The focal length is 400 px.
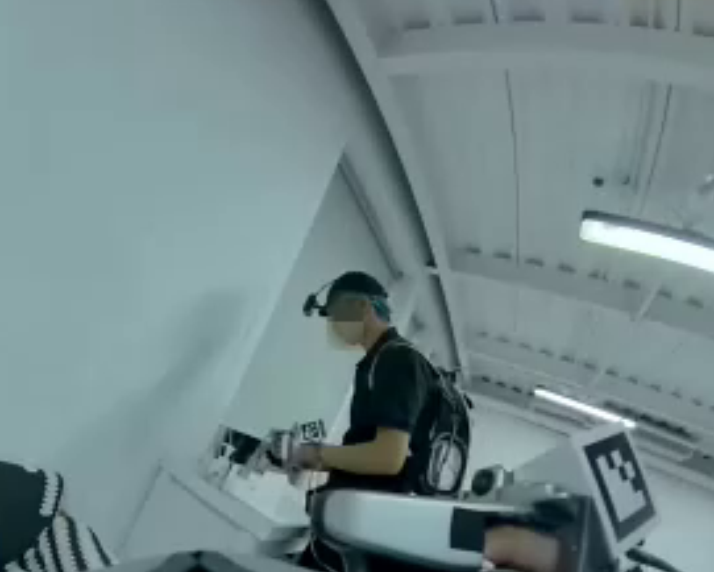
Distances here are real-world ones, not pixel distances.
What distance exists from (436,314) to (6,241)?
3931 millimetres

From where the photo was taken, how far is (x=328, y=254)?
2.442m

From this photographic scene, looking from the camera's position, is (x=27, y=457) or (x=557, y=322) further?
(x=557, y=322)

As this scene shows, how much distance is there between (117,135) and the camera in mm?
964

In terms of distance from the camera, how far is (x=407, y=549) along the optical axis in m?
0.157

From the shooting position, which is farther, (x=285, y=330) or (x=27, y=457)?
(x=285, y=330)

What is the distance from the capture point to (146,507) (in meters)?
1.138

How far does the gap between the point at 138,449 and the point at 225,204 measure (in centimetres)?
93.4

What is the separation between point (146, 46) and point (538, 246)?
2935 millimetres

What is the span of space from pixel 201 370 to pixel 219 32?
1.235m

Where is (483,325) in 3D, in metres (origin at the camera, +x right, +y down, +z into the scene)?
(1.400, 0.406, 4.626)

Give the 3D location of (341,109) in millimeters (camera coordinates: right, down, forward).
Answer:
(-42, -901, 2070)

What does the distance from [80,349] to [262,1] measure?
150.4cm

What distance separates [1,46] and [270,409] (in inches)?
77.83

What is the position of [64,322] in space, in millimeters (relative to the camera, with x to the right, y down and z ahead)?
(-754, 75, 849)

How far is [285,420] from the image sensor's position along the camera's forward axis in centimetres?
226.1

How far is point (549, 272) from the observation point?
338.3cm

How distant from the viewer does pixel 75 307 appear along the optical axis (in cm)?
87.9

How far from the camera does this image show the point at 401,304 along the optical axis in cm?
341.9

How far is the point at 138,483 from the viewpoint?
1115 millimetres

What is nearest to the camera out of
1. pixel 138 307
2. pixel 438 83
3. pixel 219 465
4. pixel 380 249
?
pixel 138 307

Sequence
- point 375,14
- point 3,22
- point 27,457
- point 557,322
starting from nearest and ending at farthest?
1. point 3,22
2. point 27,457
3. point 375,14
4. point 557,322
